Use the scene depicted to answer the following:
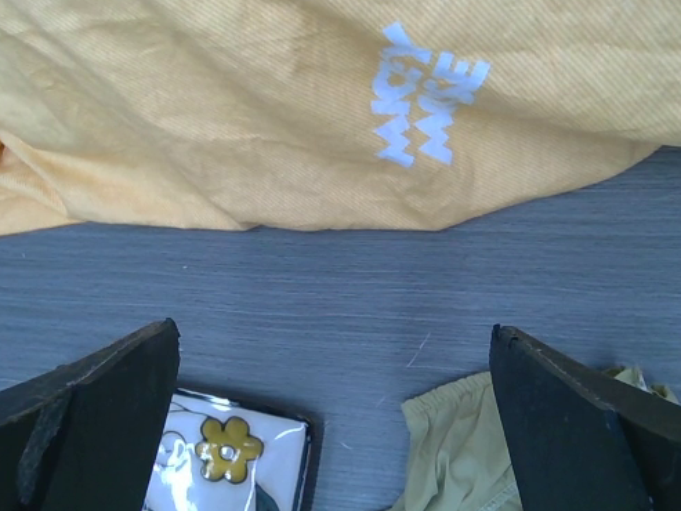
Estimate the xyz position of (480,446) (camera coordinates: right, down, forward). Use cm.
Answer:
(7.9, 10.9, 30.3)

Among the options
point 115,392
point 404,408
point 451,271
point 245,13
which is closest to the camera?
point 115,392

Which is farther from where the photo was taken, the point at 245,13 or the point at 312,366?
the point at 312,366

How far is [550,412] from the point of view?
10.6 centimetres

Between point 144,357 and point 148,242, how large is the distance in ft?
1.089

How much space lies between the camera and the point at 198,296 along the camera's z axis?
41.3 cm

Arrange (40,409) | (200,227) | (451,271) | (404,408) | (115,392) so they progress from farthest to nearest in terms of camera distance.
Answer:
(200,227)
(451,271)
(404,408)
(115,392)
(40,409)

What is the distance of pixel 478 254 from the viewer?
374mm

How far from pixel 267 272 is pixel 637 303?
254 millimetres

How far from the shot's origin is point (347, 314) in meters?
0.384

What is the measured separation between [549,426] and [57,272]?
0.440 metres

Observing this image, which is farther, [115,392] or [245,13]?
[245,13]

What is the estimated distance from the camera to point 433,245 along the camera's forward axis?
38.3 cm

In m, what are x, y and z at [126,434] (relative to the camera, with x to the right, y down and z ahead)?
(-0.045, 0.038, 0.113)

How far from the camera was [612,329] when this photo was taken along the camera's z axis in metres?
0.343

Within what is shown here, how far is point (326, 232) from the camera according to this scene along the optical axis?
1.324ft

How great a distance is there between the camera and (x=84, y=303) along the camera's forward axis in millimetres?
434

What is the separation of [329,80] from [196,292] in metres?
0.198

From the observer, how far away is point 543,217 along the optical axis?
1.216 feet

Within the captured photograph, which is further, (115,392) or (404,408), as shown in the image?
(404,408)

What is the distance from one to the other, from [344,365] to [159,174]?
0.660ft

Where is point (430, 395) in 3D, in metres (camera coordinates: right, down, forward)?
(0.058, 0.090, 0.345)

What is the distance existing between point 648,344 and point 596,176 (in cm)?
11.3
